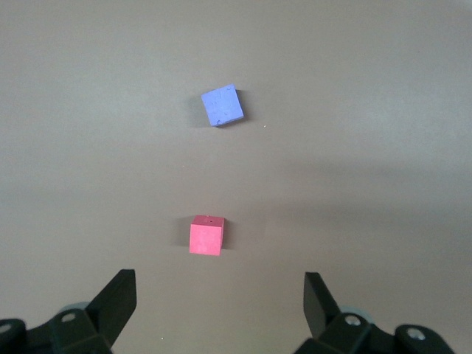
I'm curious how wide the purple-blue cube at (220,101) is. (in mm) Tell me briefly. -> Measured across, the purple-blue cube at (220,101) comes to 59 mm.
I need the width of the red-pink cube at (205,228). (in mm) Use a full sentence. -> The physical width of the red-pink cube at (205,228) comes out to 61 mm.
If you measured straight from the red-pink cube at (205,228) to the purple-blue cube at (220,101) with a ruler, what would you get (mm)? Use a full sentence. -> The distance of the red-pink cube at (205,228) from the purple-blue cube at (220,101) is about 236 mm.
